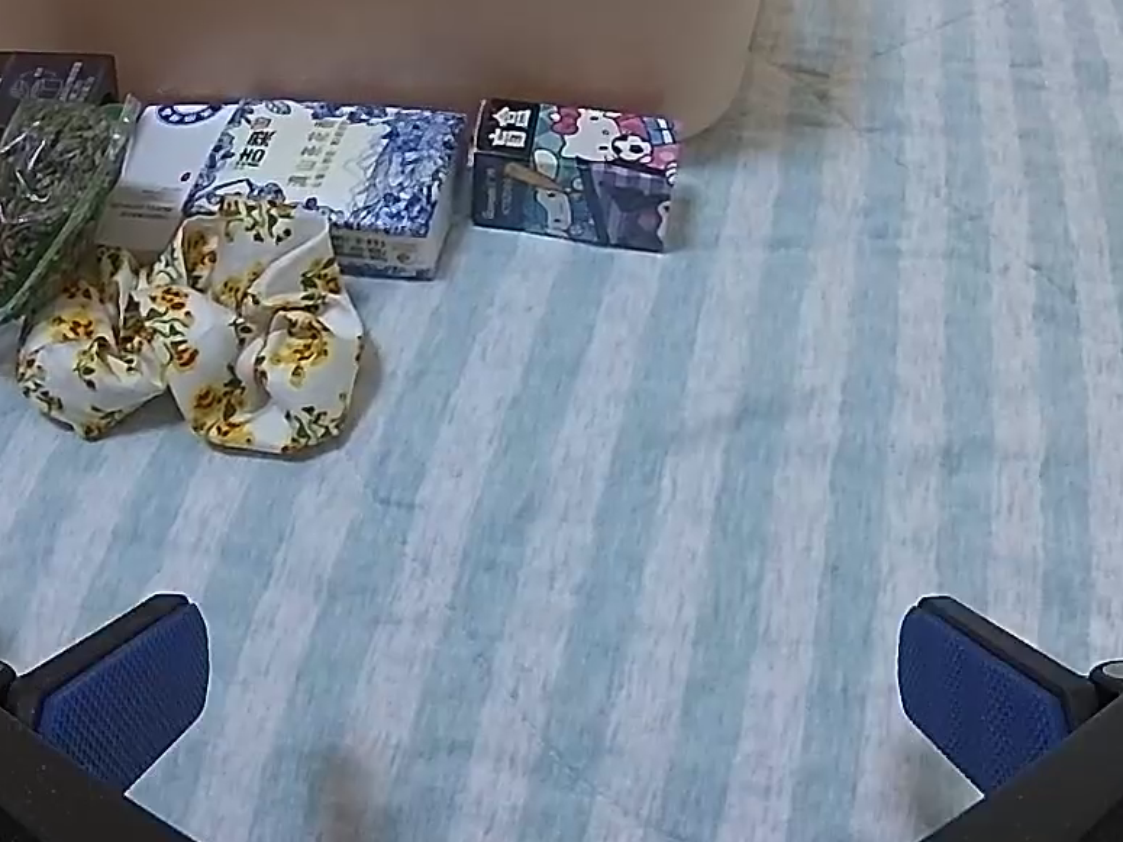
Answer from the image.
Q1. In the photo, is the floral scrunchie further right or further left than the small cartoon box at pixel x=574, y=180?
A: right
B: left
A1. B: left

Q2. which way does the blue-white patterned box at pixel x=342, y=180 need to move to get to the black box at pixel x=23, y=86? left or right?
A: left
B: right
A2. A: left

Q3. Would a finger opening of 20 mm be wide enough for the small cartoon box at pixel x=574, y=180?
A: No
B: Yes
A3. A: No

